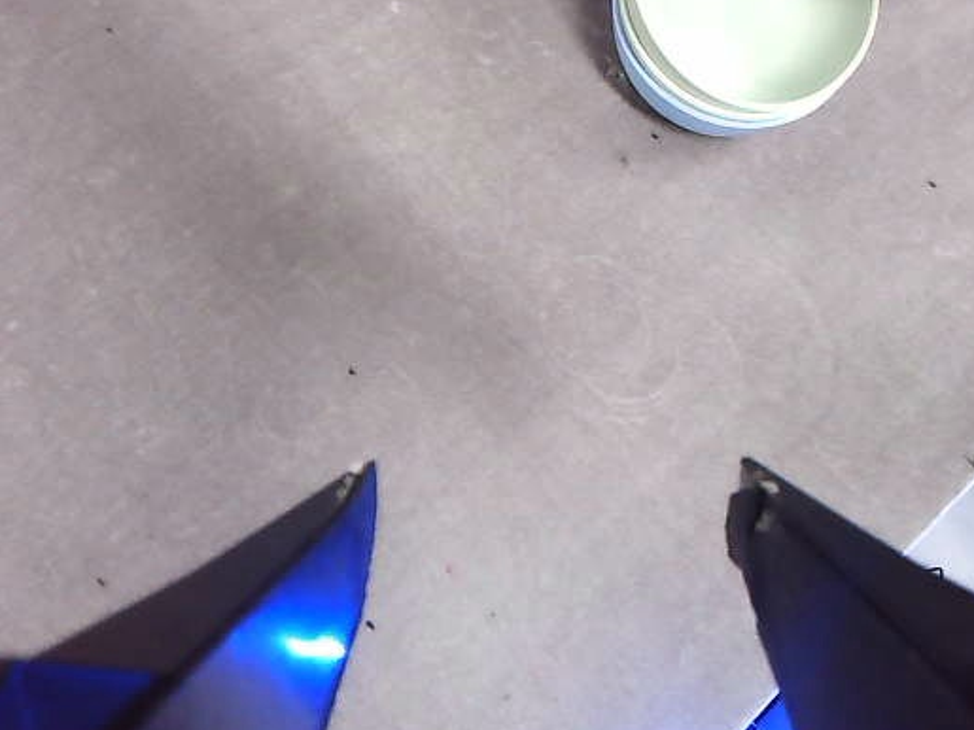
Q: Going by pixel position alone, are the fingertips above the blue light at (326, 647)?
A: Yes.
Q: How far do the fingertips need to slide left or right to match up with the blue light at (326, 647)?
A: It comes to 2.5 cm left.
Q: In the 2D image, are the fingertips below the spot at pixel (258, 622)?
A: No.
